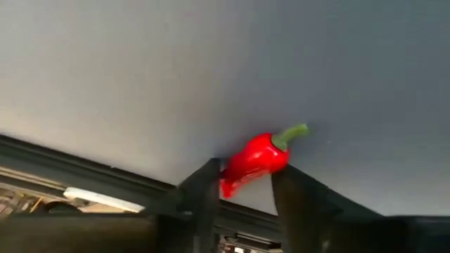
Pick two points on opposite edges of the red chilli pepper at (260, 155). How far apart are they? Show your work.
Real span ≈ 1.6 cm
Edges: (251, 139), (270, 172)
Span in pixels = √((270 − 251)² + (172 − 139)²) = 38 px
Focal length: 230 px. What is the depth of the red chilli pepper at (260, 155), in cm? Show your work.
Distance = focal length × real span ÷ span in pixels = 230 × 1.6 ÷ 38 = 9.7 cm
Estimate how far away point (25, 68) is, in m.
0.09
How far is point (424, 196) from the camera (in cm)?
11.9
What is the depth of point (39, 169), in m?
0.14
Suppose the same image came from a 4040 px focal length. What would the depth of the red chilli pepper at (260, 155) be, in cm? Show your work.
Distance = focal length × real span ÷ span in pixels = 4040 × 1.6 ÷ 38 = 170.1 cm
